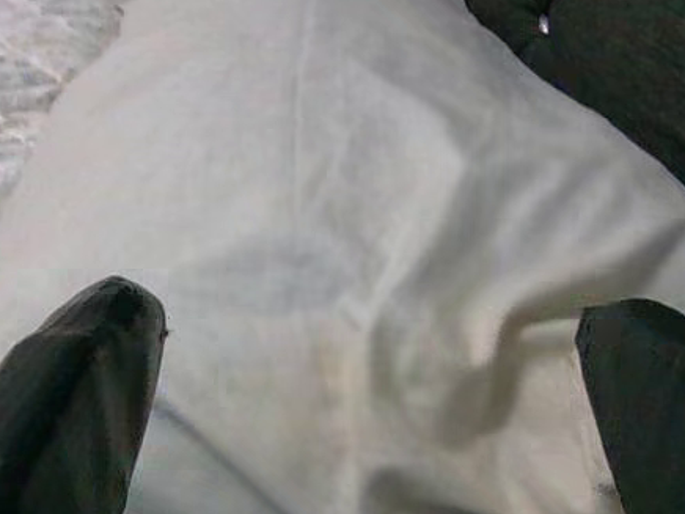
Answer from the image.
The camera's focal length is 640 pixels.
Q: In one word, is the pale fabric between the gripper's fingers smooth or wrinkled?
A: Wrinkled
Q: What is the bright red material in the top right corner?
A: It's dark, not red.
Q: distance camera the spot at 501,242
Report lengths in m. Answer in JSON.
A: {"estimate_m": 0.209}
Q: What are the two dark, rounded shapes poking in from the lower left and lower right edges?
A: They are the fingers of the gripper.
